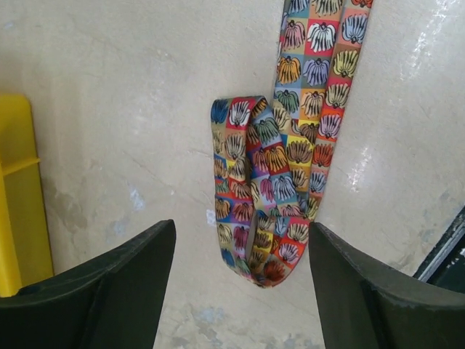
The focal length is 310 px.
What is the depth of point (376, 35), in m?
0.212
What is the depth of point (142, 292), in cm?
10.4
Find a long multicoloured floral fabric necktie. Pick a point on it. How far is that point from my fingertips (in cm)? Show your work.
Where the fingertips would meet: at (240, 227), depth: about 14.8 cm
Long multicoloured floral fabric necktie: at (274, 142), depth: about 22.9 cm
Ahead = object depth - fingertip depth = 22.9 - 14.8 = 8.1 cm
Right of the fingertips: about 2.0 cm
Down from the fingertips: about -4.9 cm
Straight-line distance = sqrt(ahead^2 + right^2 + down^2) = sqrt(8.1^2 + 2.0^2 + (-4.9)^2) = 9.7 cm
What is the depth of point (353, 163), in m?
0.245
